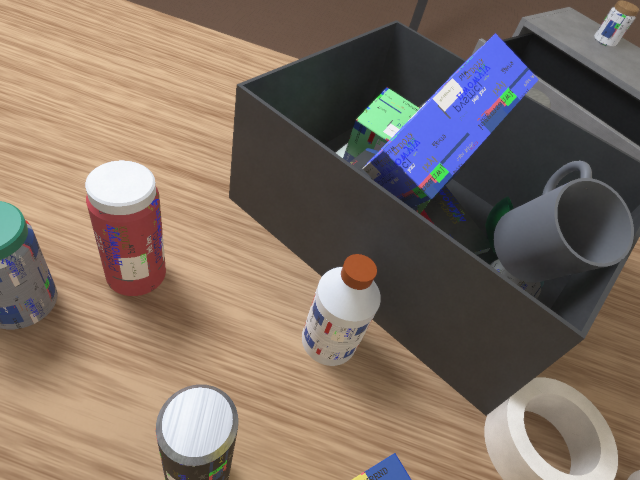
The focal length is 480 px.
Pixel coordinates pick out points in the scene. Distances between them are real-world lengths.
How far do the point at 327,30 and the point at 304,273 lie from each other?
2.021m

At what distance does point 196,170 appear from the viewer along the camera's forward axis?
647 mm

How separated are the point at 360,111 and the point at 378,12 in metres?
2.059

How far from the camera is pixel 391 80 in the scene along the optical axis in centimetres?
72.3

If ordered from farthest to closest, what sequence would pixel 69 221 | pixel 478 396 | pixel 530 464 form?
pixel 69 221
pixel 478 396
pixel 530 464

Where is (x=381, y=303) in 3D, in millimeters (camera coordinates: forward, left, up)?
(522, -67, -69)

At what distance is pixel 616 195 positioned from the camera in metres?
0.456

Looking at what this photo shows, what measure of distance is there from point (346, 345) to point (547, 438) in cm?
23.6

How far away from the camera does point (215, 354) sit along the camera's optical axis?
0.486m

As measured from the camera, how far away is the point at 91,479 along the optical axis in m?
0.395

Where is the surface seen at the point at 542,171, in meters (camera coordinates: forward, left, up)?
(0.637, -0.297, 0.092)

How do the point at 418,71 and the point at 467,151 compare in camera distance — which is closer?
the point at 467,151

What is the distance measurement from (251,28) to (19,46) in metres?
1.578

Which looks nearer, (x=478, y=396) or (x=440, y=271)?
(x=440, y=271)

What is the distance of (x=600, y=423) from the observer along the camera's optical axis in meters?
0.466

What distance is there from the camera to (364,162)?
21.81 inches

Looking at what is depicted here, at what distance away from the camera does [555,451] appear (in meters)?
0.490
